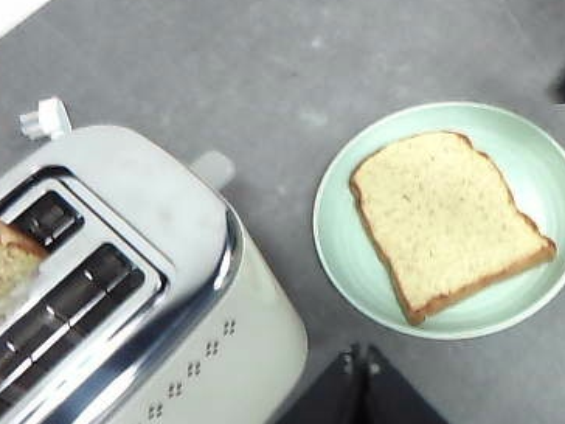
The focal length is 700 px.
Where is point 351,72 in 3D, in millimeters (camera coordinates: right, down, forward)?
(61, -124, 625)

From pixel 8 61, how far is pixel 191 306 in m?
0.483

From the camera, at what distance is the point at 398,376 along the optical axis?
0.112m

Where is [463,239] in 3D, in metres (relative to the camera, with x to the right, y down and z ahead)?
(0.128, 0.020, 0.490)

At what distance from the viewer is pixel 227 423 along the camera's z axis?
427mm

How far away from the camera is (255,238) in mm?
563

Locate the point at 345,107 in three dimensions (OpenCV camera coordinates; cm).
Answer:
(5.4, -9.0, 60.6)

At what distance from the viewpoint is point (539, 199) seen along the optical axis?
1.635 ft

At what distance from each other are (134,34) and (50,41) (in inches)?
3.42

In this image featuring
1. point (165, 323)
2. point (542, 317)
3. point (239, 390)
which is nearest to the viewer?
point (165, 323)

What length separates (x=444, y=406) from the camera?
459mm

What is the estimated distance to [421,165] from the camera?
0.527 meters

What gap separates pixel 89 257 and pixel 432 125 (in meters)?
0.295

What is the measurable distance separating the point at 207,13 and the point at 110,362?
17.64 inches

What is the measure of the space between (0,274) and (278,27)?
392mm

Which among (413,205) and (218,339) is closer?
(218,339)

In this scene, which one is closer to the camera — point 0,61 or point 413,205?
point 413,205

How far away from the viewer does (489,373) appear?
462 mm

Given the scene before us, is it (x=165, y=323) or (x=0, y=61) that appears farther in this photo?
(x=0, y=61)

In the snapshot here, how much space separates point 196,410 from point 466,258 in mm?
213

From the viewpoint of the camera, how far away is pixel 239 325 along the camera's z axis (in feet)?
1.240

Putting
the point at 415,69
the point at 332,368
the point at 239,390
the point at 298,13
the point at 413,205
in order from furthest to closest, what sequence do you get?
the point at 298,13 → the point at 415,69 → the point at 413,205 → the point at 239,390 → the point at 332,368

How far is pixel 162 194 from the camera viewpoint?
37.9 cm
